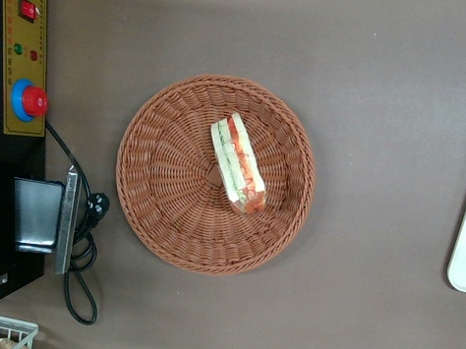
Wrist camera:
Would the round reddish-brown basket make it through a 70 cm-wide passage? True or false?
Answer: true
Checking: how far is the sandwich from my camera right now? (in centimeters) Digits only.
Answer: 51.1
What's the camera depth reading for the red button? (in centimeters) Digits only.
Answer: 51.6
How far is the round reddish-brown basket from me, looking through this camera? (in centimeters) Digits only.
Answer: 60.4
